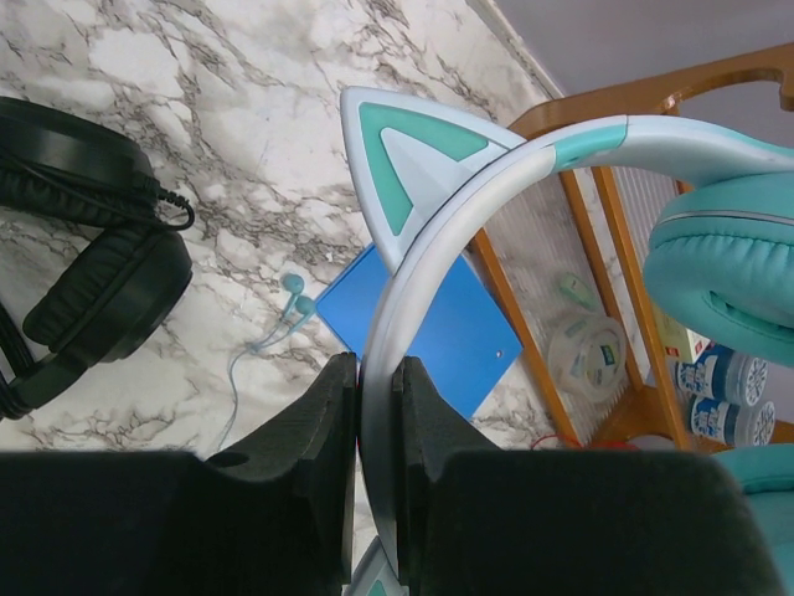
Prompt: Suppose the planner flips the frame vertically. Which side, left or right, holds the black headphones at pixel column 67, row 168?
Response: left

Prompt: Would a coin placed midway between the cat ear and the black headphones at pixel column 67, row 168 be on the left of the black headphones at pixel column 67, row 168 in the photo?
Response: no

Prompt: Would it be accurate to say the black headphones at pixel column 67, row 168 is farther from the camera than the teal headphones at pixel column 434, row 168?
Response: yes

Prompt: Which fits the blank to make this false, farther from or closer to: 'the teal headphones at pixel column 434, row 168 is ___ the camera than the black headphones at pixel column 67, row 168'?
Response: farther from

